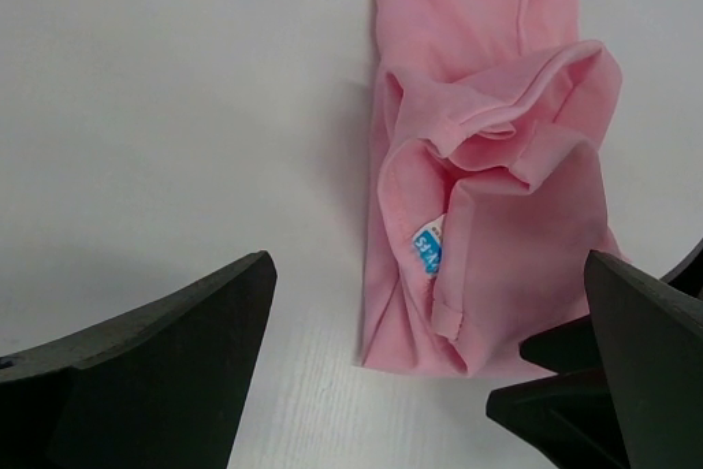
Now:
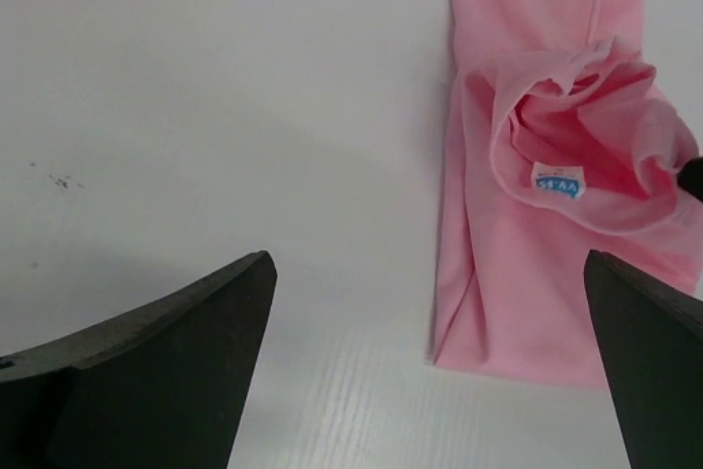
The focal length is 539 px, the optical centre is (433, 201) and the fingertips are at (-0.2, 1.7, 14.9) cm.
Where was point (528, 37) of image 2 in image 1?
[456, 22]
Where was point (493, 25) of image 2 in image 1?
[416, 10]
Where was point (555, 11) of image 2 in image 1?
out of view
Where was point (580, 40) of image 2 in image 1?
[510, 22]
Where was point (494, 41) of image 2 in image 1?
[418, 28]
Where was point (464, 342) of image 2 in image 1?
[392, 344]
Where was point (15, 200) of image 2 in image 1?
out of view
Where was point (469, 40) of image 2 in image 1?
[392, 27]
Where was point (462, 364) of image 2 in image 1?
[392, 365]
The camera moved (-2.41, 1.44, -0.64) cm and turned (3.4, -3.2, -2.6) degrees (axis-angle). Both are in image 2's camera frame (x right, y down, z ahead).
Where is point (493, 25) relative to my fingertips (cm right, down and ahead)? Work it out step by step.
In image 1: (416, 10)
Lens distortion: small
With the camera's turn undone = (416, 10) rotated by (-3.4, 3.2, 2.6) degrees = (454, 45)
Parallax in x = 454 - 493 = -39 px
Pixels from centre = 454 - 433 = 21 px
Depth = (focal length * move right - pixels from centre * move ahead) / parallax = (539 * (-2.41) - 21 * (-0.64)) / (-39) = (-1298.99 - (-13.44)) / (-39) = -1285.55 / (-39) = 33.0 cm
Right of the camera = (x - centre x) * depth / focal length = (493 - 433) * 33.0 / 539 = 3.7 cm
Down from the camera = (y - centre y) * depth / focal length = (25 - 201) * 33.0 / 539 = -10.8 cm
Offset = (right, down, depth) - fingertips = (3.7, -10.8, 33.0) - (-0.2, 1.7, 14.9) = (3.9, -12.5, 18.1) cm
Is that point where the fingertips would close? no
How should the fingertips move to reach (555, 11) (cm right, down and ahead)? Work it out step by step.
In image 1: out of view, so can't triangulate
Estimated depth ≈ 34.9 cm
Right of the camera = (x - centre x) * depth / focal length = (555 - 433) * 34.9 / 539 = 7.9 cm
Down from the camera = (y - centre y) * depth / focal length = (11 - 201) * 34.9 / 539 = -12.3 cm
Offset = (right, down, depth) - fingertips = (7.9, -12.3, 34.9) - (-0.2, 1.7, 14.9) = (8.1, -14.0, 20.0) cm
Is that point where the fingertips would close? no
